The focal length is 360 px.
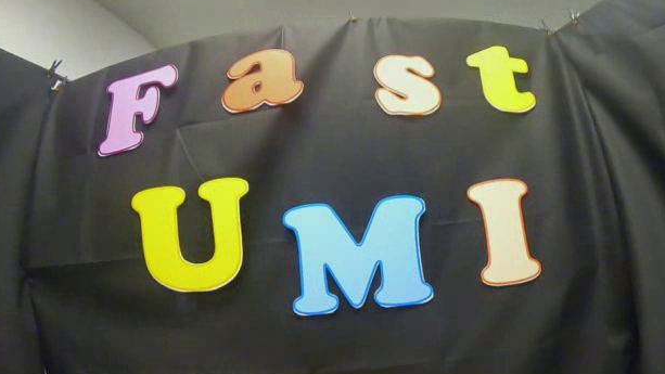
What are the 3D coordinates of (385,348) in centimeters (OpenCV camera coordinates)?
(12.9, 44.4, 75.7)

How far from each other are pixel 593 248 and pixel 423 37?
0.896m

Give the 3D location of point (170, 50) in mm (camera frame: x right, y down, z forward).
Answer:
(-549, -564, 1028)

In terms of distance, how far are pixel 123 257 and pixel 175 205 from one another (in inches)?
9.15

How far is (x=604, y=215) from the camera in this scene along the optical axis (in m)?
0.769

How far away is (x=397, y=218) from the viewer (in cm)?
84.9

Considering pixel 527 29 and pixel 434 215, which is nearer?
pixel 434 215

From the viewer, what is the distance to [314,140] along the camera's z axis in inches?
35.88

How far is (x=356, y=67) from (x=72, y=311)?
1.187m

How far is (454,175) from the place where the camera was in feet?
2.879

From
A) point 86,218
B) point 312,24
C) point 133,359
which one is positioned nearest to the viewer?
point 133,359

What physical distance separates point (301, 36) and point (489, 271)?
3.155 ft

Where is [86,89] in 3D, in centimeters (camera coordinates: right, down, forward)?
(-87.1, -45.7, 97.7)

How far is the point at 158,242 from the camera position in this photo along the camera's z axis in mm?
836

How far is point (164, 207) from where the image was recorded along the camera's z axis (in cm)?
86.2

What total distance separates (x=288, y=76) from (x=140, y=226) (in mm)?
627

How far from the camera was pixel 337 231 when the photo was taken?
0.844m

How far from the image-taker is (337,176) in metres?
0.882

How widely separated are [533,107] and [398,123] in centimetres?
44.7

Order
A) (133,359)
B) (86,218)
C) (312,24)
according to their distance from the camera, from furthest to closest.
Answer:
(312,24) > (86,218) > (133,359)

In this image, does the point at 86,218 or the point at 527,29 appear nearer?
the point at 86,218

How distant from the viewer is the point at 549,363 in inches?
27.05

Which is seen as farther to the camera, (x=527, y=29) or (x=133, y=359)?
(x=527, y=29)
